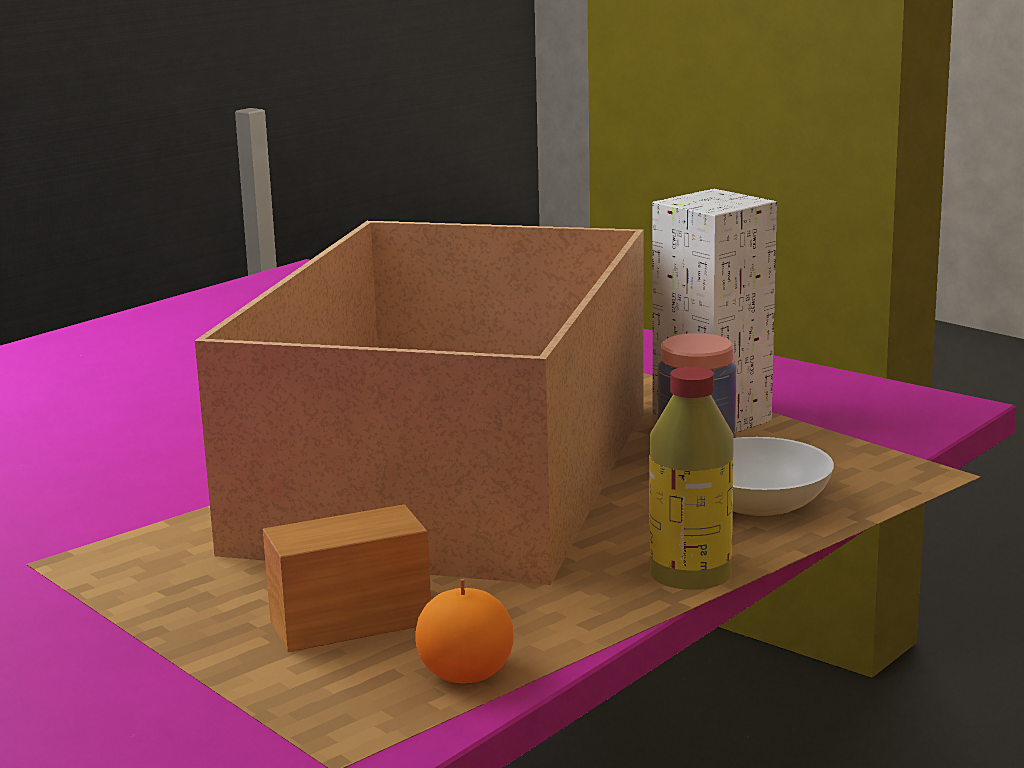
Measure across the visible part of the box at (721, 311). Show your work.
Real size ≈ 10.6 cm
Edge pixels: (652, 311), (773, 311)
Apparent size = 773 - 652 = 121 px
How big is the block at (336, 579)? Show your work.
Real size ≈ 10.9 cm
Edge pixels: (268, 591), (428, 564)
Apparent size = √((428 - 268)² + (591 - 564)²) = 162 px
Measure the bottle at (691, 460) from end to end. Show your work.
Real size ≈ 15.8 cm
Edge pixels: (691, 367), (691, 589)
Apparent size = 589 - 367 = 222 px
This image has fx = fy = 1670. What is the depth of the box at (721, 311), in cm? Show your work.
Depth = focal length · real size / apparent size = 1670 · 10.6 / 121 = 146.3 cm
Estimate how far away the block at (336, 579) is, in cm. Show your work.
Depth = focal length · real size / apparent size = 1670 · 10.9 / 162 = 112.4 cm
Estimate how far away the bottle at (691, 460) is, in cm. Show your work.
Depth = focal length · real size / apparent size = 1670 · 15.8 / 222 = 118.9 cm
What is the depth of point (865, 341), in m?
2.517
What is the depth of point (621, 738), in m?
2.526
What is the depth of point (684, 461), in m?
1.150
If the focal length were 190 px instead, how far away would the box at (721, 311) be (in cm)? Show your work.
Depth = focal length · real size / apparent size = 190 · 10.6 / 121 = 16.6 cm
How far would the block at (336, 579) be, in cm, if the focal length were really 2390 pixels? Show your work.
Depth = focal length · real size / apparent size = 2390 · 10.9 / 162 = 160.8 cm
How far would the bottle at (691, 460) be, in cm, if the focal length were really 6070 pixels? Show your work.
Depth = focal length · real size / apparent size = 6070 · 15.8 / 222 = 432.0 cm
